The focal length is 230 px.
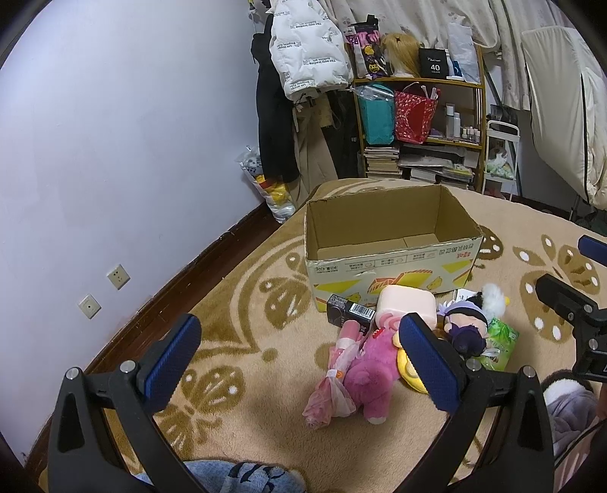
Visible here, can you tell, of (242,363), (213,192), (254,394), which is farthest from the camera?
(213,192)

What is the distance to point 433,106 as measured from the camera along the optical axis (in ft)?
2.682

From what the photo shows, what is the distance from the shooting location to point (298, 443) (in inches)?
7.63

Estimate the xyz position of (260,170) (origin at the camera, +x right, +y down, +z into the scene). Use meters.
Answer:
(-0.213, -0.412, 1.189)

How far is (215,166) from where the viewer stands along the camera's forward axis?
1117mm

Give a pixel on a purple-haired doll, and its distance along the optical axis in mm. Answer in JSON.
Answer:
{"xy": [469, 326], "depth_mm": 211}

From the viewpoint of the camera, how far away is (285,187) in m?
1.261

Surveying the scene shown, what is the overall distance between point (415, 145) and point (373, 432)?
1271 mm

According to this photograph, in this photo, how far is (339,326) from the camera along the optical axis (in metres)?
0.312

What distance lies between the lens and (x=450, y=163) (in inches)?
40.07

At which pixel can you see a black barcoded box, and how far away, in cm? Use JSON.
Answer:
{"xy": [349, 313], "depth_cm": 28.1}

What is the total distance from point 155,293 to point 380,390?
3.693ft

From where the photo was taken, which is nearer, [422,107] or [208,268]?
[422,107]

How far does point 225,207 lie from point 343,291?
109.0cm

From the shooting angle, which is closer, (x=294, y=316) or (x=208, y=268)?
(x=294, y=316)

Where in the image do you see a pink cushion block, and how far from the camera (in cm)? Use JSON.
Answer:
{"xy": [408, 303], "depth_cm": 26.0}

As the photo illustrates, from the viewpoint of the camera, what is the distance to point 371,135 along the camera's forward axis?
107.3 cm

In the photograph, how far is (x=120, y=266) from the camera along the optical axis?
80.9 cm

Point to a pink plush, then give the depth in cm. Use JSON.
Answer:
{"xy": [374, 374], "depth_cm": 21.3}

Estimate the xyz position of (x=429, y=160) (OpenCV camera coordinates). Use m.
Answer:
(0.697, -0.473, 1.068)

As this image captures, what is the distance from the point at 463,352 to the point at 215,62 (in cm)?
143.9
